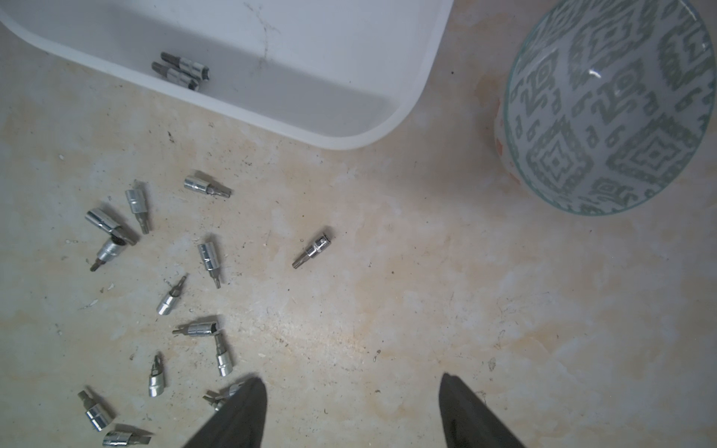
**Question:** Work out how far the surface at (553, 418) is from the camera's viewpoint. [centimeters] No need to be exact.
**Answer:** 23 centimeters

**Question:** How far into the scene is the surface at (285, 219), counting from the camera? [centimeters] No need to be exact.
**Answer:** 21 centimeters

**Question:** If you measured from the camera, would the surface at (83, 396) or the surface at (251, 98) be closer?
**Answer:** the surface at (251, 98)

